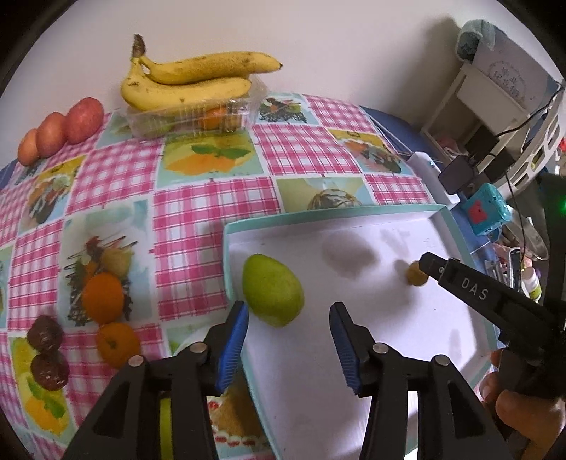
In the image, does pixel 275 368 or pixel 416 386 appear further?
pixel 275 368

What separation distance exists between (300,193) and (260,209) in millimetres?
48

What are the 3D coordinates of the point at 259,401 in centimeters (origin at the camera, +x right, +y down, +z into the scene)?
(-1.8, 10.3, 12.1)

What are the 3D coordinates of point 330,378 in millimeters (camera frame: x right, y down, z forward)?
(35, 104, 150)

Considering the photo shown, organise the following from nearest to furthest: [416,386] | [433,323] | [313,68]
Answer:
[416,386]
[433,323]
[313,68]

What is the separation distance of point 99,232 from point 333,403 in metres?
0.264

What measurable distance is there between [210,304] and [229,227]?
0.206ft

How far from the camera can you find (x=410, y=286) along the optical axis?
0.206 m

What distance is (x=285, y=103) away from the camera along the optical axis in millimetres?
326

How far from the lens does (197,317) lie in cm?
15.3

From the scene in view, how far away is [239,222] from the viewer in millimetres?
162

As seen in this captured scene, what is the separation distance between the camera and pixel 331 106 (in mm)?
354

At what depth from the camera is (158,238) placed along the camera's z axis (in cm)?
17.1

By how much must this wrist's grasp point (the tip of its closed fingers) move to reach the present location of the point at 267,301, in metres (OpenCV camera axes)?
(-0.012, 0.000, 0.010)

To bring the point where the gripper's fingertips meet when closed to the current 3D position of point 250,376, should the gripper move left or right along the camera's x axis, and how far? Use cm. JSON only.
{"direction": "left", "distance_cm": 2.3}

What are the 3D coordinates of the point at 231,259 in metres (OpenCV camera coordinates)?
(-0.046, 0.009, 0.177)

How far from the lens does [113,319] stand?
11.9 cm

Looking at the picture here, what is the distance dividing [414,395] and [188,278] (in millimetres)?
243

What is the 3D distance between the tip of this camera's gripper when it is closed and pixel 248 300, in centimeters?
3.1

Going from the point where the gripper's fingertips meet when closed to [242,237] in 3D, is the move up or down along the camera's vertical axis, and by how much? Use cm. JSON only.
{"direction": "up", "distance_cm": 4.4}

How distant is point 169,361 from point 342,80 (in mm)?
516

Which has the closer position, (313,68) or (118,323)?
(118,323)

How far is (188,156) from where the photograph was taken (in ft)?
0.708

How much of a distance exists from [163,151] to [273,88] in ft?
0.858

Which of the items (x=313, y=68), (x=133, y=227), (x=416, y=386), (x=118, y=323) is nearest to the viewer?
(x=416, y=386)

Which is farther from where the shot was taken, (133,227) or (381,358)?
(133,227)

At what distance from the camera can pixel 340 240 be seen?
0.210m
